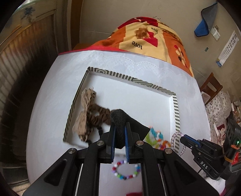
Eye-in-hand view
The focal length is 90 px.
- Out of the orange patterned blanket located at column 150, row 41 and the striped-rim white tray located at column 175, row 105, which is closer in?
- It looks like the striped-rim white tray is nearer.
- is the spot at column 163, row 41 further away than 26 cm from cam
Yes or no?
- yes
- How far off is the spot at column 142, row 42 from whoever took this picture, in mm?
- That's 350 mm.
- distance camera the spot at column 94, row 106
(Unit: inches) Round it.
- Around 9 in.
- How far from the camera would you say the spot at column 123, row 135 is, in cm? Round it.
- 11 cm from the camera.
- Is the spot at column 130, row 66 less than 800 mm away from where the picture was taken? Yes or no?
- yes
